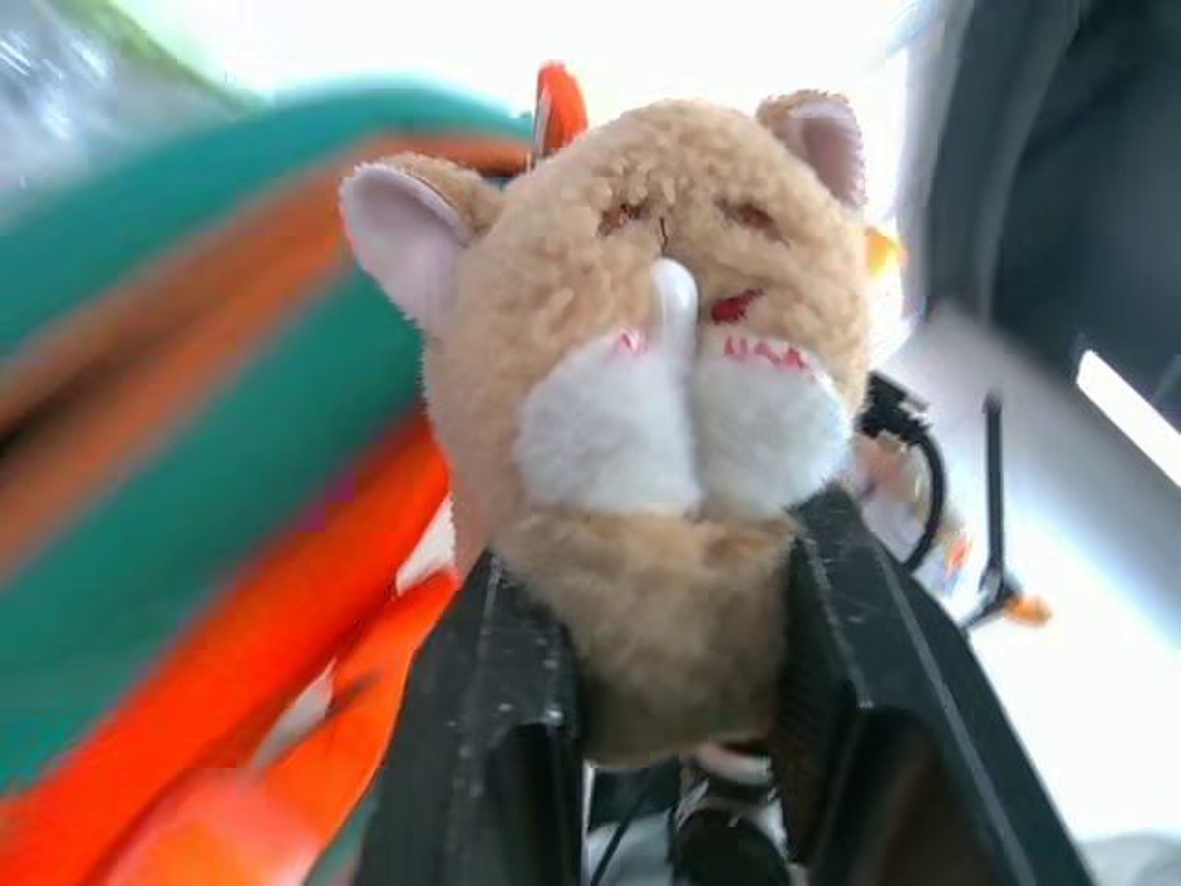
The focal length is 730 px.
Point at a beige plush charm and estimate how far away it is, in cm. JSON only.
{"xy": [641, 314], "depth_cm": 7.6}
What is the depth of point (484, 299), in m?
0.081
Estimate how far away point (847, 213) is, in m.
0.087
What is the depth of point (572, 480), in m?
0.071
